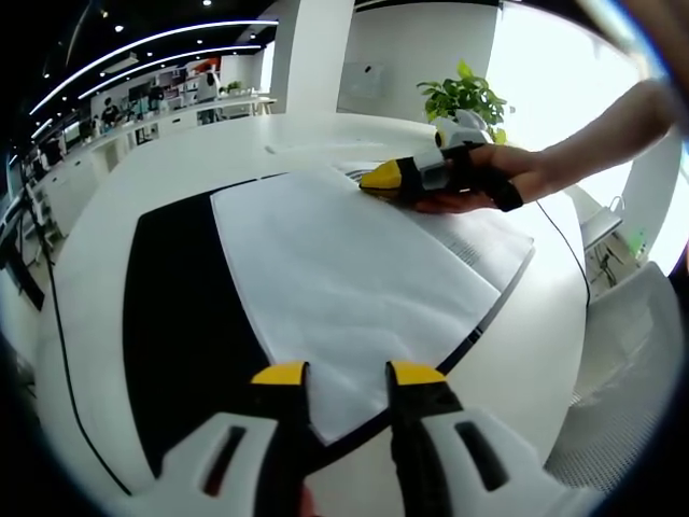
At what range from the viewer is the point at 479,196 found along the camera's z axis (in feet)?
0.727

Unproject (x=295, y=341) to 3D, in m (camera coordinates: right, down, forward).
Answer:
(-0.032, 0.052, 0.132)

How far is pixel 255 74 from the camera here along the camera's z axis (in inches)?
171.58

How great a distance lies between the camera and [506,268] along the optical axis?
0.679 ft

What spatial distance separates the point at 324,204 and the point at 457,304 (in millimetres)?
172

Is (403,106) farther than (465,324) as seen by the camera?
Yes

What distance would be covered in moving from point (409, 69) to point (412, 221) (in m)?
3.019

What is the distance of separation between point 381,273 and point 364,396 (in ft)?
0.325

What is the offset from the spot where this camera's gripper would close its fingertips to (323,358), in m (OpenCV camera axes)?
(-0.018, 0.001, 0.011)

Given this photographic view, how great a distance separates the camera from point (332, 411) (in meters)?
0.103

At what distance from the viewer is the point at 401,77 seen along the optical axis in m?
2.162

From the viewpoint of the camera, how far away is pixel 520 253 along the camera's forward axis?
233mm

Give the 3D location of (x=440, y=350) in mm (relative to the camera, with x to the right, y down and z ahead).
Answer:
(64, 63, 137)

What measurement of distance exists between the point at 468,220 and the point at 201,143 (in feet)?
2.030

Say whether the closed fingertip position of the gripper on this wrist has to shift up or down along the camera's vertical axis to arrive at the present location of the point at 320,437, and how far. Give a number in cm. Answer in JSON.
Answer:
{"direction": "down", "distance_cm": 3.5}

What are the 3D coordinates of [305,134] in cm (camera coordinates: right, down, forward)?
(-11.3, -33.2, 53.4)

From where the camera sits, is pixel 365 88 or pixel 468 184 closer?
pixel 468 184

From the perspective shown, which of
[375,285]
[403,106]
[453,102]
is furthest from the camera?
[403,106]

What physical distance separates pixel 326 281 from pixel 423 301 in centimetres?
7.6

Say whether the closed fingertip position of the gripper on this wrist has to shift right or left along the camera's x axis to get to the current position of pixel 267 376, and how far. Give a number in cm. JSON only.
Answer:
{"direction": "left", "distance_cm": 4.0}

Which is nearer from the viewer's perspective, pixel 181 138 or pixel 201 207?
pixel 201 207

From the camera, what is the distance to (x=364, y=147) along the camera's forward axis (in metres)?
0.489

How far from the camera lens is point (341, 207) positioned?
9.70 inches

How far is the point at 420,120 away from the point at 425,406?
295.6 cm

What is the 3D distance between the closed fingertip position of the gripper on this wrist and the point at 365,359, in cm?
1.5

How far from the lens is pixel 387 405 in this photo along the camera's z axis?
108 millimetres

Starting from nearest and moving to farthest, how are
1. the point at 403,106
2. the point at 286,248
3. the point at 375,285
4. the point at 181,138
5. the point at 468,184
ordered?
the point at 375,285, the point at 286,248, the point at 468,184, the point at 181,138, the point at 403,106
